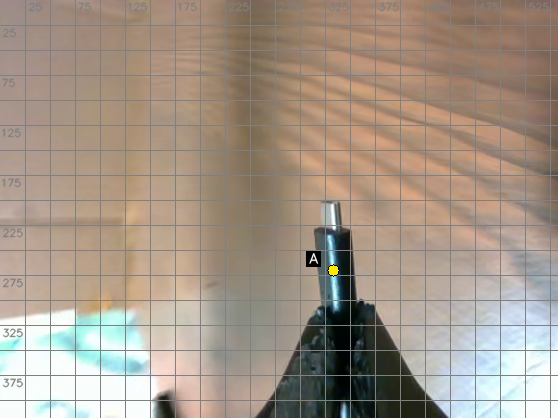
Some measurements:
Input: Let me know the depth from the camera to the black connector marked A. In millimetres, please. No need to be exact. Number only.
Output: 89
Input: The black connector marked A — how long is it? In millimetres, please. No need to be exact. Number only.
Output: 28
